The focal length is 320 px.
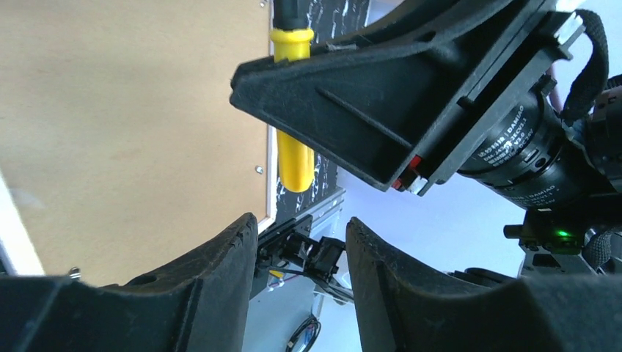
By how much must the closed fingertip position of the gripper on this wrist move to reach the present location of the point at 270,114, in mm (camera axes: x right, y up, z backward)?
(-12, 45, 15)

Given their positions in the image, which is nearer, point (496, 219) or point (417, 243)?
point (496, 219)

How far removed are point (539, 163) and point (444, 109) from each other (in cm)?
8.0

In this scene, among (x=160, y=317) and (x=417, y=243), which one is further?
(x=417, y=243)

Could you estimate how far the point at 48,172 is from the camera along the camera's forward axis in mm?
238

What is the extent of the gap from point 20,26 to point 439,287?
0.909ft

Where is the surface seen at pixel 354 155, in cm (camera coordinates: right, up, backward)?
(2.3, 1.1, -14.9)

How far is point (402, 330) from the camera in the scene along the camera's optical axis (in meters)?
0.062

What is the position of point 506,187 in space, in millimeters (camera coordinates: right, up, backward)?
(119, -5, -186)

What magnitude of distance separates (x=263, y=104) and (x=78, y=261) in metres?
0.259

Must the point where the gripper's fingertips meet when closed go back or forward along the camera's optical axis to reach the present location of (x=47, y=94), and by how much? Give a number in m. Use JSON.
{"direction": "forward", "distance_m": 0.073}

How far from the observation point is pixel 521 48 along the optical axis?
0.126 metres

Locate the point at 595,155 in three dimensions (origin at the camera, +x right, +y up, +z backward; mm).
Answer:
(145, 12, -156)

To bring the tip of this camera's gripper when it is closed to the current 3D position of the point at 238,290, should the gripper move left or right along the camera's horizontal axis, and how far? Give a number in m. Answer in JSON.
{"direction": "left", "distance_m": 0.020}

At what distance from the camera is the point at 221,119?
38.1 centimetres

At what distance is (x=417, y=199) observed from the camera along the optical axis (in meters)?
0.800

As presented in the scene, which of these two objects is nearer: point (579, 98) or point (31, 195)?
point (579, 98)

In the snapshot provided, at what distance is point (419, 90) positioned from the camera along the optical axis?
137 millimetres

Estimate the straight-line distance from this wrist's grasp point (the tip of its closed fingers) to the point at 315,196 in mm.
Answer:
594

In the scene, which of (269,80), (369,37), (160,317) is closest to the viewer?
(160,317)

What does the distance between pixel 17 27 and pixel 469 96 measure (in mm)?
268

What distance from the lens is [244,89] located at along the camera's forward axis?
128 mm

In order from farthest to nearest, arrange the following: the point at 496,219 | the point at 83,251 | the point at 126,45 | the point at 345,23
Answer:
the point at 496,219 > the point at 345,23 > the point at 83,251 > the point at 126,45

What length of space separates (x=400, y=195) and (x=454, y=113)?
0.708m

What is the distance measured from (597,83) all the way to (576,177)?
0.058 meters

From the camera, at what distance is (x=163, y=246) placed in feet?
1.189

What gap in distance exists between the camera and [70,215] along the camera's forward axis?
0.859 feet
